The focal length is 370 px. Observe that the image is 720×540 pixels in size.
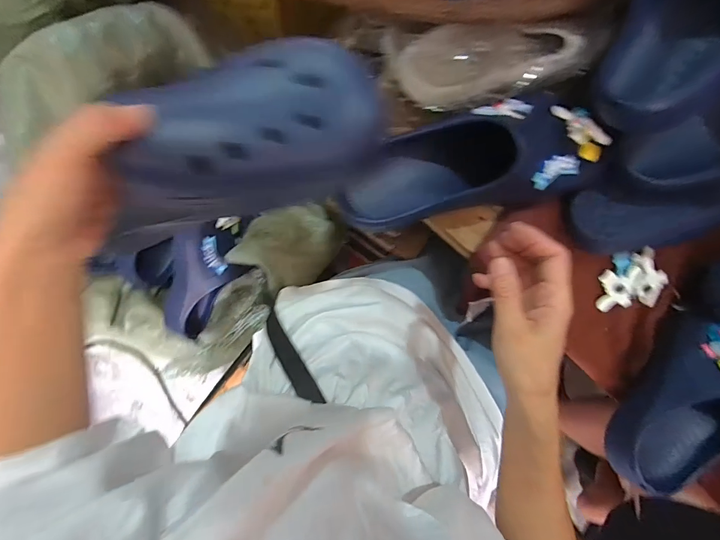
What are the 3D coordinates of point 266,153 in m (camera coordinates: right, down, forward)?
(-0.062, -0.077, 0.247)

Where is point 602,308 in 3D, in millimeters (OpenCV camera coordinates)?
(290, 46, 445)

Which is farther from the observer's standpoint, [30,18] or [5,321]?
[30,18]

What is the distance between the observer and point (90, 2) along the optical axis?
92.9cm

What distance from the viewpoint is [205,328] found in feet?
2.413

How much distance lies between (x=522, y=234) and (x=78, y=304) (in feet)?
1.113

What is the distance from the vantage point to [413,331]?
505 mm

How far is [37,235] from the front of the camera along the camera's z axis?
20.4cm

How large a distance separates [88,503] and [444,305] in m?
0.468

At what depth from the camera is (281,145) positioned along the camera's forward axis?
245 mm

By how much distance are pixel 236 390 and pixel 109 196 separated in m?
0.237

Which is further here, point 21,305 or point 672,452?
point 672,452

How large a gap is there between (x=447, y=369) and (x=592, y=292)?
0.203 metres

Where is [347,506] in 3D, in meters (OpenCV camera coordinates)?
(-0.007, 0.141, 0.222)

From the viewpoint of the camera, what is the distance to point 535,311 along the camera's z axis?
294 mm

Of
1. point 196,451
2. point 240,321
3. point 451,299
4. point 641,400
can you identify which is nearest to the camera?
point 196,451

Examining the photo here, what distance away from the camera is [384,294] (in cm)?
52.7

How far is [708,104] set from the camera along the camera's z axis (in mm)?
327

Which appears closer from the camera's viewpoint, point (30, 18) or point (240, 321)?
point (240, 321)

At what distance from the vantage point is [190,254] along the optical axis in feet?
2.072

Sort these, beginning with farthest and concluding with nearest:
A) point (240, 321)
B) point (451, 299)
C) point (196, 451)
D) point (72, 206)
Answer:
point (240, 321), point (451, 299), point (196, 451), point (72, 206)

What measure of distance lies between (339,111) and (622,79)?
270 mm

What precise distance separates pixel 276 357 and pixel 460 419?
246 mm
